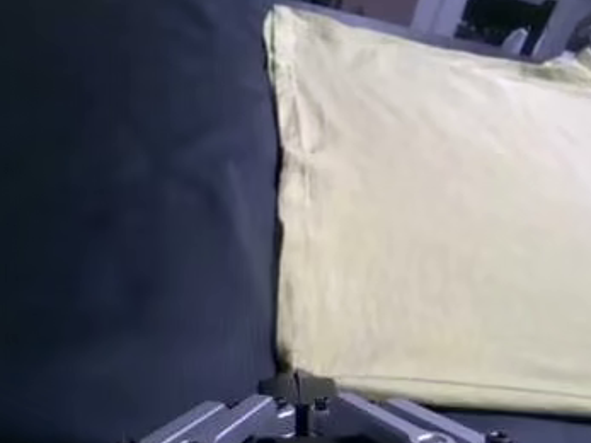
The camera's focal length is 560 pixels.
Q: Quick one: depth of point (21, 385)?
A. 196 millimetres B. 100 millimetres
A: A. 196 millimetres
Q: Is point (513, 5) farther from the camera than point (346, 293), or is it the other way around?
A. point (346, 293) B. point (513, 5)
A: B. point (513, 5)
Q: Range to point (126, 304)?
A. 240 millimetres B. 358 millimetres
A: A. 240 millimetres
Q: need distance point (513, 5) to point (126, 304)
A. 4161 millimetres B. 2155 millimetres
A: A. 4161 millimetres
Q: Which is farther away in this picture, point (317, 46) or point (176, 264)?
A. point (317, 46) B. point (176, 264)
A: A. point (317, 46)
